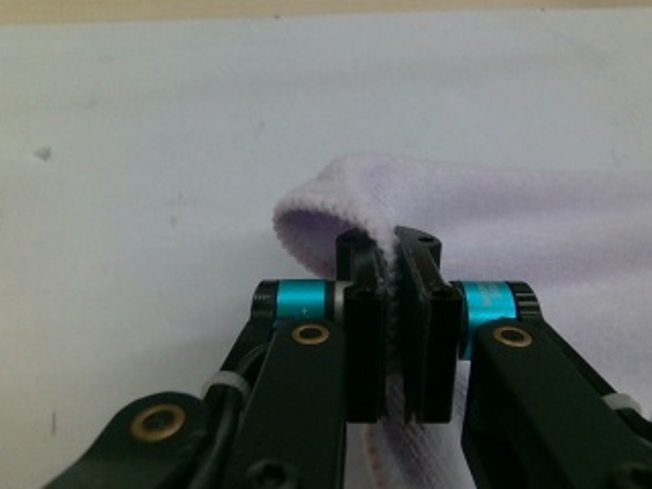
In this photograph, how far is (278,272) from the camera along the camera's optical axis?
0.15 metres

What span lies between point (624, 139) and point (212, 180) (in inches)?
8.53

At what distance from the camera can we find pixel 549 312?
15.8cm

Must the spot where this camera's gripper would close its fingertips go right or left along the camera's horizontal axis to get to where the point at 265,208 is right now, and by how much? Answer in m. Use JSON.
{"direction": "left", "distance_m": 0.036}

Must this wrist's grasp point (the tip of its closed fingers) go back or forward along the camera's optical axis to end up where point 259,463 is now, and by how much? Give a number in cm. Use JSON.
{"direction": "back", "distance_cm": 6.5}

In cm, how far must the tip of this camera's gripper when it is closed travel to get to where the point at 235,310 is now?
5.3

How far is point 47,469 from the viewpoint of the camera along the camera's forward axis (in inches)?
4.31

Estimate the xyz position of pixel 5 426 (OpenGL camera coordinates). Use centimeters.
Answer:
(-8.1, -4.6, -11.4)

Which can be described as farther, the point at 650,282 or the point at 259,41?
the point at 259,41

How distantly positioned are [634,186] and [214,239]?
190 millimetres

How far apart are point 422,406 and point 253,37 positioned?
0.22 meters

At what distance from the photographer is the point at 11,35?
8.23 inches

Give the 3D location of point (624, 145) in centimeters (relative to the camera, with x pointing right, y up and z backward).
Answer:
(15.9, 5.3, -22.9)

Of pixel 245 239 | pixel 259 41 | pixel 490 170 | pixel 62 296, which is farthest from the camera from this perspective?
pixel 259 41

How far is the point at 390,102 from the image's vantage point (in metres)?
0.22

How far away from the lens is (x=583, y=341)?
0.494ft

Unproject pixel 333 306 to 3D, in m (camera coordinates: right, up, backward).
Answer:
(0.001, -0.012, -0.082)

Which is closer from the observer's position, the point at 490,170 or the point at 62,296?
the point at 62,296

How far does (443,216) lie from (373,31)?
0.485 feet

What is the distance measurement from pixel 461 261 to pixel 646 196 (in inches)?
4.29

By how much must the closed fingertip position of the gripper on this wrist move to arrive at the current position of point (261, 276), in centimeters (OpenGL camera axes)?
(-3.5, -0.3, -3.7)

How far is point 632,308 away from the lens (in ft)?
0.54

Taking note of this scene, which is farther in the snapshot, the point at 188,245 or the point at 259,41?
the point at 259,41

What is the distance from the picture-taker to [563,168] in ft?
0.69

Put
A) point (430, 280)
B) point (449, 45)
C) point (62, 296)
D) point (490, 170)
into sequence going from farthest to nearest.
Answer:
point (449, 45) > point (490, 170) > point (62, 296) > point (430, 280)

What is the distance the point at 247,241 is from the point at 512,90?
0.591 ft

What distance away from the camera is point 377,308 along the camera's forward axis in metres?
0.08
